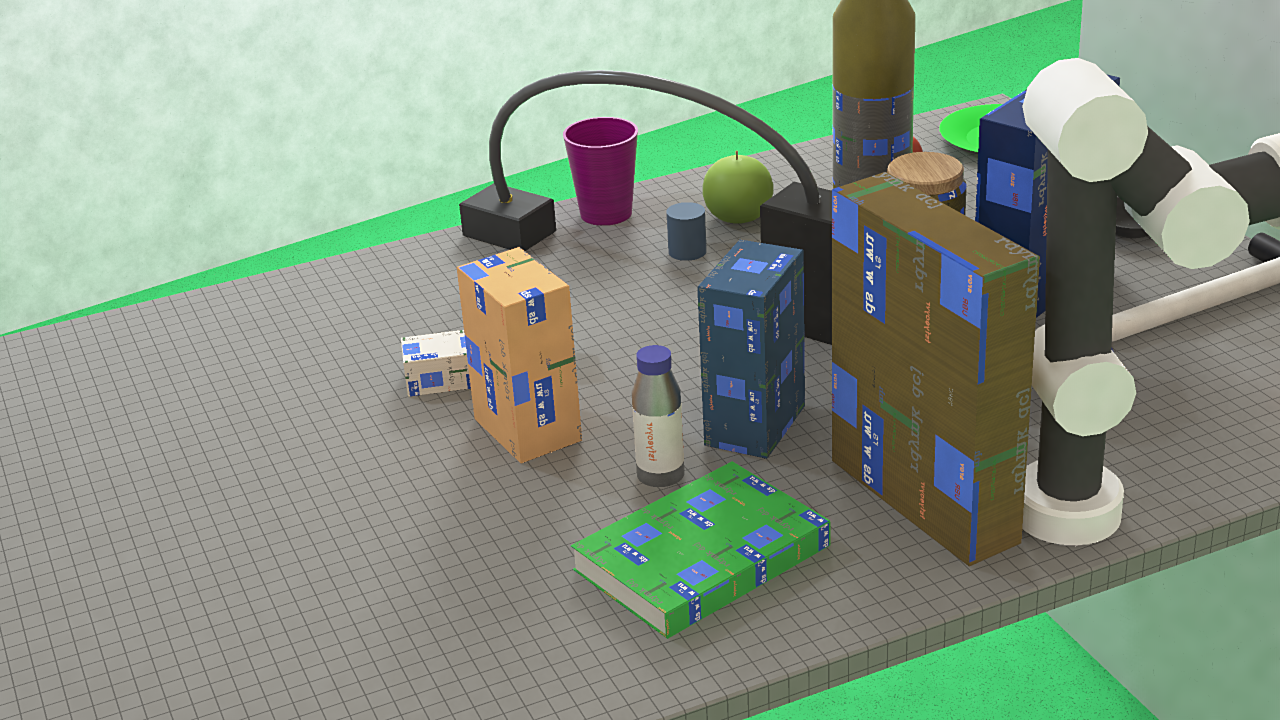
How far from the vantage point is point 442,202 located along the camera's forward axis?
421.6cm

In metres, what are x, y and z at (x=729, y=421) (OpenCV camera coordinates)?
(0.081, 0.056, 1.661)

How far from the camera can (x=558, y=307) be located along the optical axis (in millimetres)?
1625

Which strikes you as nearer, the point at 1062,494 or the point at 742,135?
the point at 1062,494

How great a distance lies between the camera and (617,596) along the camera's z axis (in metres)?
1.497

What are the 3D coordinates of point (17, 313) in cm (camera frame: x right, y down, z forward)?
(-128.4, -9.6, 379.0)

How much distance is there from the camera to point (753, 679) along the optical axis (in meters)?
1.406

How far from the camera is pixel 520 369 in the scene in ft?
5.355

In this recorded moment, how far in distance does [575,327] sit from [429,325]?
0.505ft

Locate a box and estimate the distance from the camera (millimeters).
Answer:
(520, 353), 1625 millimeters

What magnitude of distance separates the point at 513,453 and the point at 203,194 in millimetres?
2409

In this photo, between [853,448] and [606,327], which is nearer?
[853,448]

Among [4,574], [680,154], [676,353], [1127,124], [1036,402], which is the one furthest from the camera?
[680,154]

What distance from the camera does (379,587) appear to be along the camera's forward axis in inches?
60.28

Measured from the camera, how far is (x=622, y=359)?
1.829m

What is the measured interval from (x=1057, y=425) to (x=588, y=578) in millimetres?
404

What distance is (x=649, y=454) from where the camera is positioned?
1.619m

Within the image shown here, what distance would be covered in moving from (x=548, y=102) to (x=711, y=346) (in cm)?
275.0
